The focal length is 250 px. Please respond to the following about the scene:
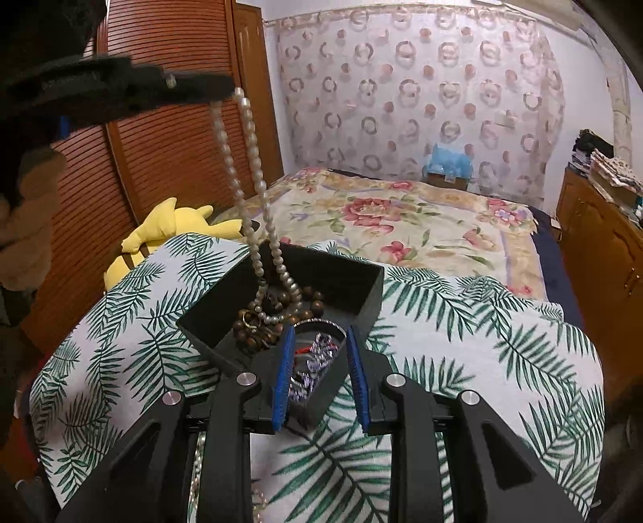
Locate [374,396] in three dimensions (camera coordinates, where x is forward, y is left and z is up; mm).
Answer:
(74, -18, -41)

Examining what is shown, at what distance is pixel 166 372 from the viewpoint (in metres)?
0.200

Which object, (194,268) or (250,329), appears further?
(194,268)

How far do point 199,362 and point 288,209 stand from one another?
940mm

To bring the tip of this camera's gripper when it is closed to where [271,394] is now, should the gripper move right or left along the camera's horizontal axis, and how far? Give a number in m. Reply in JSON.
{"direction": "left", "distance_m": 0.017}

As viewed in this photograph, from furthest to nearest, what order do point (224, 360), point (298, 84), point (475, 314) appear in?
point (298, 84), point (475, 314), point (224, 360)

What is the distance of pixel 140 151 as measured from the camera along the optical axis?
0.678 m

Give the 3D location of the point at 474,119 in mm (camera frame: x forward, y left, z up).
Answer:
(1274, -1111, 1096)

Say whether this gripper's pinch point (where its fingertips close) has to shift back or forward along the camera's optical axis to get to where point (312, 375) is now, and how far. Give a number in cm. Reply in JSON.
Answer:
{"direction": "forward", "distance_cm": 5.7}

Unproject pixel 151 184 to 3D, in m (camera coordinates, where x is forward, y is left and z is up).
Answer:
(0.776, 0.671, 0.345)

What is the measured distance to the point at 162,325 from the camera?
25.0 cm

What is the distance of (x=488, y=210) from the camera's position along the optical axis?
94.5 cm

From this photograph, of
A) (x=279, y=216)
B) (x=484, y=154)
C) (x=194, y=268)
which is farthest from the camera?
(x=484, y=154)

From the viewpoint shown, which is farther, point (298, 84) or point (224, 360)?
point (298, 84)

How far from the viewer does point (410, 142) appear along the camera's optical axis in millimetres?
1637

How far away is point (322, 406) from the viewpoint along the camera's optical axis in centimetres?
15.0

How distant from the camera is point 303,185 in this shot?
1.257 meters

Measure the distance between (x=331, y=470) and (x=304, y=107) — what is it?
91.10 inches

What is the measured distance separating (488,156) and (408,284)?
5.936 feet

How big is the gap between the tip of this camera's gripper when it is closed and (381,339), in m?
0.101

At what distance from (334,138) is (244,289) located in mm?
2036

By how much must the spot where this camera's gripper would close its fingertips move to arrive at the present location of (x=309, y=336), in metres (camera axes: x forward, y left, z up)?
(0.092, 0.011, -0.022)

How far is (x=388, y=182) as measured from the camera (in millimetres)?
1247

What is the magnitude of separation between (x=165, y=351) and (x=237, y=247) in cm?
18.8

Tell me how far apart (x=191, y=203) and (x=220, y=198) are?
0.180 meters

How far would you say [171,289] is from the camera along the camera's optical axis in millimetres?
300
